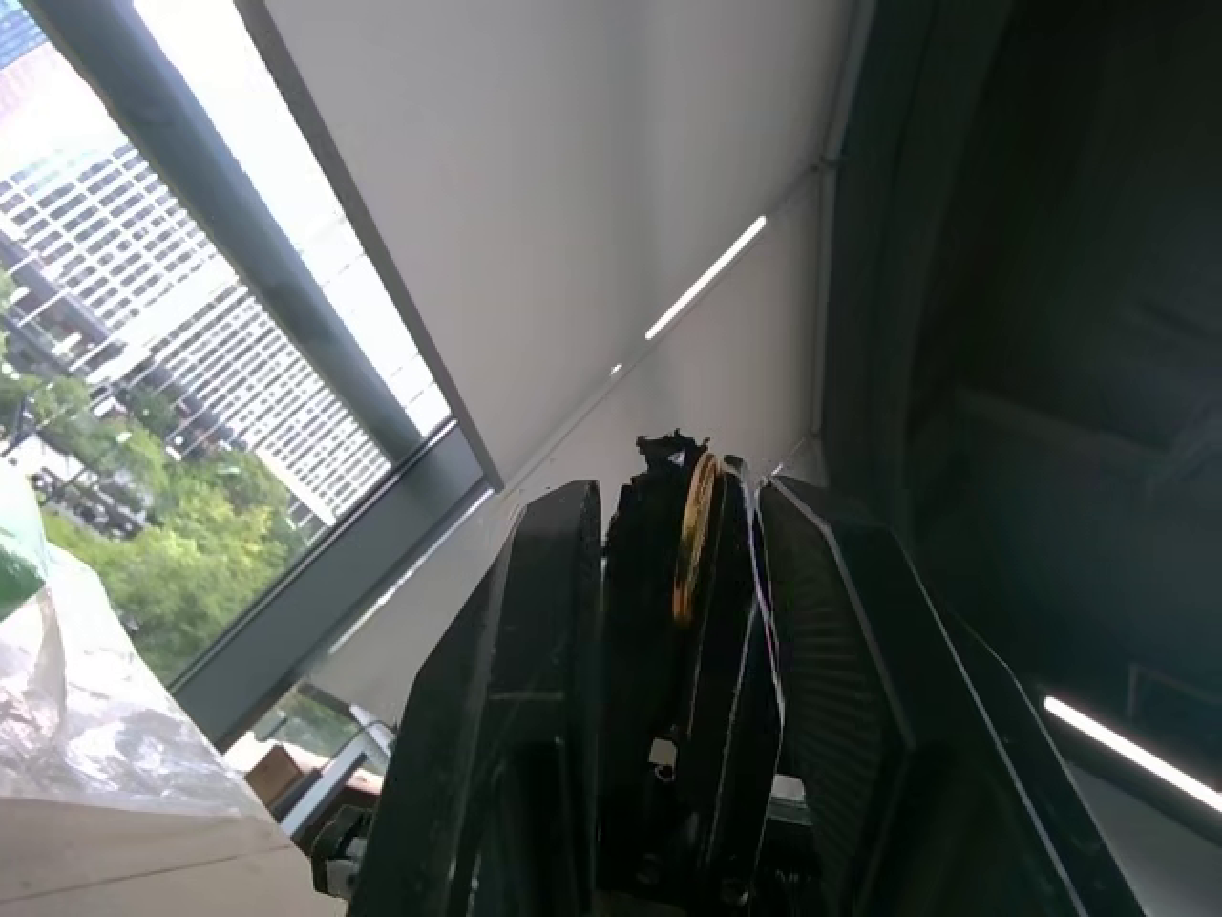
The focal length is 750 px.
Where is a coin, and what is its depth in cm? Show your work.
Pixel: (692, 539)
Opposite edges: (676, 621), (709, 452)
Apparent size = √((709 - 676)² + (621 - 452)²) = 172 px
Real size ≈ 2.5 cm
Depth = focal length × real size / apparent size = 750 × 2.5 / 172 = 10.9 cm
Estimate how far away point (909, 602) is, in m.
0.07
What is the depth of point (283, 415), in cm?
160.6
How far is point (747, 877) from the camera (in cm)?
10.2
